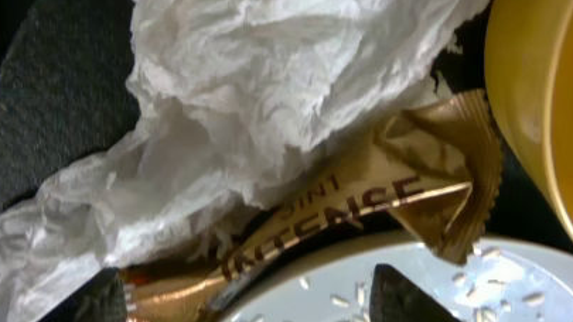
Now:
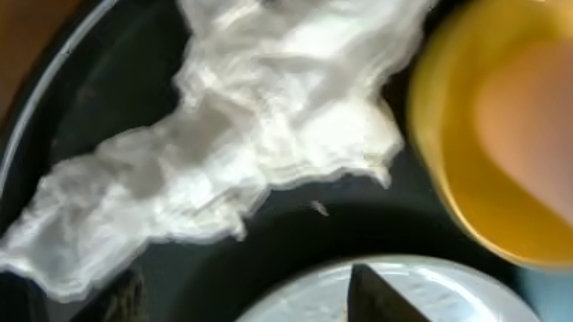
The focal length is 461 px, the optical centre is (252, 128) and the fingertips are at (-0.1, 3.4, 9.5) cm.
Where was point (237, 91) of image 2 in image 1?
[213, 93]
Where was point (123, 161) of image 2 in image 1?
[76, 203]
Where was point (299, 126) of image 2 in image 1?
[320, 131]
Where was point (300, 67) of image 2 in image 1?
[312, 35]
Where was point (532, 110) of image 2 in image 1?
out of view
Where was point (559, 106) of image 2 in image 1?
out of view
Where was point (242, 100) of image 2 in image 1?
[223, 107]
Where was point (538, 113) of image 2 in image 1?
out of view
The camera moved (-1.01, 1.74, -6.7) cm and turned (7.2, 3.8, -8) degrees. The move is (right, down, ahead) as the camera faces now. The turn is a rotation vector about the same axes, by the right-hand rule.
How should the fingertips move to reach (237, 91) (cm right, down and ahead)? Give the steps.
In image 1: (213, 93)
Lens distortion: small
Without the rotation = (213, 93) rotated by (-7.2, -3.8, 8) degrees = (183, 144)
Shift in x = 183 - 237 = -54 px
Pixels from centre = 183 - 252 = -69 px
Depth = (focal length * move right - pixels from centre * move ahead) / shift = (461 * (-1.01) - (-69) * (-6.7)) / (-54) = (-465.61 - 462.3) / (-54) = -927.91 / (-54) = 17.2 cm
Right of the camera = (x - centre x) * depth / focal length = (237 - 252) * 17.2 / 461 = -0.6 cm
Down from the camera = (y - centre y) * depth / focal length = (91 - 128) * 17.2 / 461 = -1.4 cm
From the fingertips = (right, down, depth) - fingertips = (-0.6, -1.4, 17.2) - (-0.1, 3.4, 9.5) = (-0.5, -4.8, 7.7) cm
Is that point where the fingertips would close? no
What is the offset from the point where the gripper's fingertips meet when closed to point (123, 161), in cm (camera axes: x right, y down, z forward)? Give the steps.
In image 1: (76, 203)
Lens distortion: small
Without the rotation = (76, 203) rotated by (-7.2, -3.8, 8) degrees = (21, 238)
Shift in x = 21 - 123 = -102 px
Pixels from centre = 21 - 252 = -231 px
Depth = (focal length * move right - pixels from centre * move ahead) / shift = (461 * (-1.01) - (-231) * (-6.7)) / (-102) = (-465.61 - 1547.7) / (-102) = -2013.31 / (-102) = 19.7 cm
Right of the camera = (x - centre x) * depth / focal length = (123 - 252) * 19.7 / 461 = -5.5 cm
Down from the camera = (y - centre y) * depth / focal length = (161 - 128) * 19.7 / 461 = 1.4 cm
From the fingertips = (right, down, depth) - fingertips = (-5.5, 1.4, 19.7) - (-0.1, 3.4, 9.5) = (-5.4, -2.0, 10.2) cm
Is that point where the fingertips would close? no
